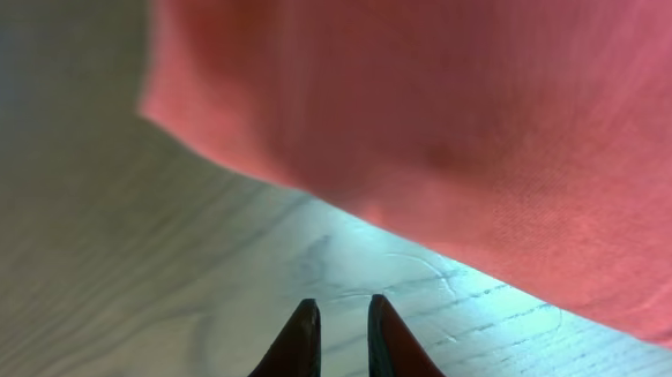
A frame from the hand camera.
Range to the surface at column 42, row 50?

13.0cm or so.

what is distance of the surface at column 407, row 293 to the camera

The camera is 15.9cm from the surface at column 407, row 293.

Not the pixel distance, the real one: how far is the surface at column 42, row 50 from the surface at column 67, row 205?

The distance is about 6.5cm.

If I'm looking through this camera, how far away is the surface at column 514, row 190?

It's 12.7cm away.

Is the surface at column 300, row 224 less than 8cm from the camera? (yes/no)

No.

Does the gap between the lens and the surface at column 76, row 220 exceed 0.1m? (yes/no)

Yes.

